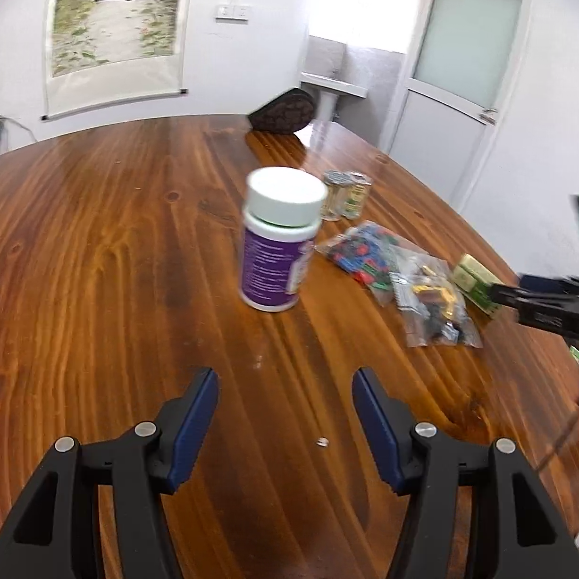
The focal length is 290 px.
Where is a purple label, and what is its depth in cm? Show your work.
Position in the image: (273, 271)
Edges: (242, 264), (304, 276)
Size in the image = √((304 - 242)² + (276 - 264)²) = 63 px
Physical size ≈ 4.3 cm
Distance = focal length · physical size / size in the image = 290 · 4.3 / 63 = 19.8 cm
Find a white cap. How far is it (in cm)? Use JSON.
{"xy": [284, 196], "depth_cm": 15.4}
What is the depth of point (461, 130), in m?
1.260
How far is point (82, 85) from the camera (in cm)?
86.1
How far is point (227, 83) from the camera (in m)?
1.195
